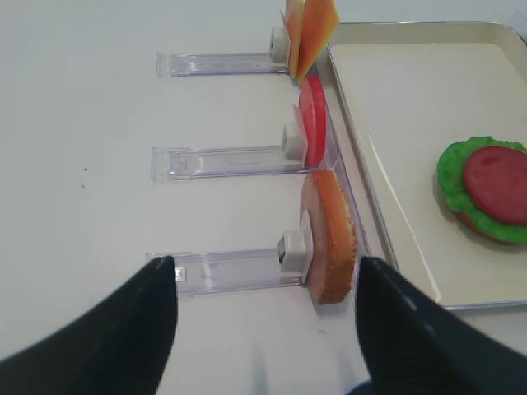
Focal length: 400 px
Fingertips: closer than 20 in to the tomato slice at <495, 173>? Yes.
